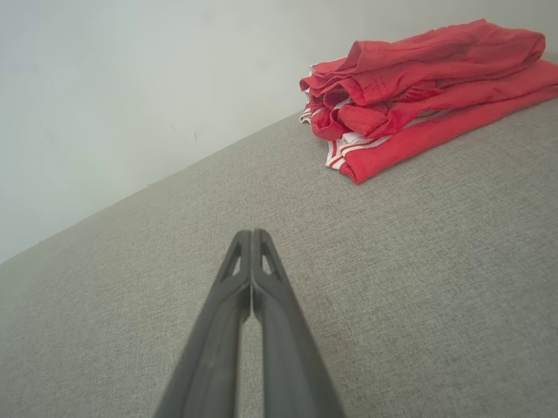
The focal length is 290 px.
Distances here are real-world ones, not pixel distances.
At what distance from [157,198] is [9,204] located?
1.721 feet

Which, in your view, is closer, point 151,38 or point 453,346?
point 453,346

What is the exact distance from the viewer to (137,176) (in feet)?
2.104

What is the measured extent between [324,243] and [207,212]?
0.144 m

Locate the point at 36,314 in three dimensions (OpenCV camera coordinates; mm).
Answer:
(-251, 109, 269)

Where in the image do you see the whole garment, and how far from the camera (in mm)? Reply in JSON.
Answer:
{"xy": [431, 110], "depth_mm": 256}

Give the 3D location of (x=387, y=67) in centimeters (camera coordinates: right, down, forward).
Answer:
(8.6, -11.2, 24.0)

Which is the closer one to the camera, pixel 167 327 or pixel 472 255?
pixel 472 255

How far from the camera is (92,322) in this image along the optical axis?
0.234 meters

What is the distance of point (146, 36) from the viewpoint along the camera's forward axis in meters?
0.519

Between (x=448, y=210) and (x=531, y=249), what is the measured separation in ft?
0.162

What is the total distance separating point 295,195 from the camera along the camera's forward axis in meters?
0.263

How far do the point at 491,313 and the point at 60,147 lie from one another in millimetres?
747

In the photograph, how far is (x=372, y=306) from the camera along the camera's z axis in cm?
16.4

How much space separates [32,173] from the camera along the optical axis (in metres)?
0.602

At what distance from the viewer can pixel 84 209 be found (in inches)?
25.99

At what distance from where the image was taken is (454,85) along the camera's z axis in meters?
0.242

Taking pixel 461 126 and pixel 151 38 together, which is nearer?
pixel 461 126
